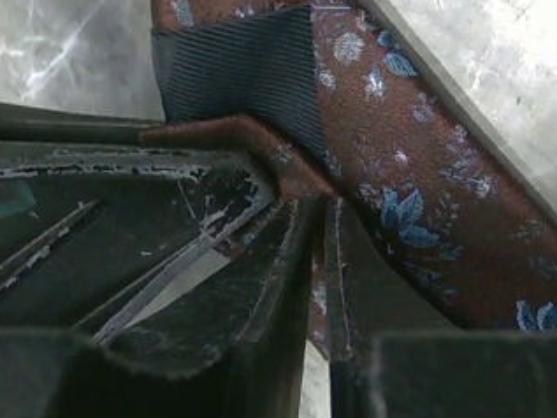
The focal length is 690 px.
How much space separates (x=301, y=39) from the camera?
13.9cm

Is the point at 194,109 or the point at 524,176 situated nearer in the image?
the point at 524,176

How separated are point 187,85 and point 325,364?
3.13 inches

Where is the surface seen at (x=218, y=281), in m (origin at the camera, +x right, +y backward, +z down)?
(-0.008, -0.099, 0.010)

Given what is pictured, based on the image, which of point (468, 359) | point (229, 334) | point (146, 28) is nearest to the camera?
point (468, 359)

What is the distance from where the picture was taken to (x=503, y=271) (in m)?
0.129

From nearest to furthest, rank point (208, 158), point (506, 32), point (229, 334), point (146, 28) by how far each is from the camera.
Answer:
point (229, 334)
point (506, 32)
point (208, 158)
point (146, 28)

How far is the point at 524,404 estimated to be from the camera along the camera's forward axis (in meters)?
0.033

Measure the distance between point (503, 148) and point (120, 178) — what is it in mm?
78

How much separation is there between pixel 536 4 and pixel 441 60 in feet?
0.071

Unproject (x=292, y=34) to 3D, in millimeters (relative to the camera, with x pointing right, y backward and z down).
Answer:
(3, -140, -36)

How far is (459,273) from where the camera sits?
0.135m

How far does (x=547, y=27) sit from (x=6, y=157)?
0.344 ft

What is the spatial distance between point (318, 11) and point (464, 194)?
0.046 metres

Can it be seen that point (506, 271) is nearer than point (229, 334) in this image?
No

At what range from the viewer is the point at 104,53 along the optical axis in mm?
202

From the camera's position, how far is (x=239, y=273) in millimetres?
103

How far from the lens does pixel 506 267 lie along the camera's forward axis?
0.128 metres

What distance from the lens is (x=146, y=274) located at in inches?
6.23

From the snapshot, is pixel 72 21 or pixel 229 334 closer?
pixel 229 334

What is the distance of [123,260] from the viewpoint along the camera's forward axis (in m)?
0.156

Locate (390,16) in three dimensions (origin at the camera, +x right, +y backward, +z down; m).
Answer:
(0.022, -0.131, -0.038)

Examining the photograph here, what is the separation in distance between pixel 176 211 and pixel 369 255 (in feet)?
0.191
